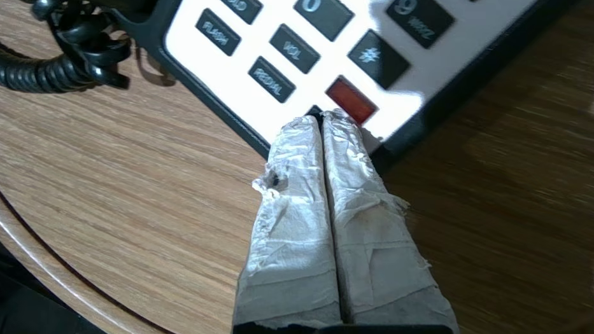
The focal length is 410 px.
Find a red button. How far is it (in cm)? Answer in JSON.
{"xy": [342, 93], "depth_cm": 11.4}
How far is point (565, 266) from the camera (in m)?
0.137
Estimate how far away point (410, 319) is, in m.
0.071
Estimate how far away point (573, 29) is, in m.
0.118
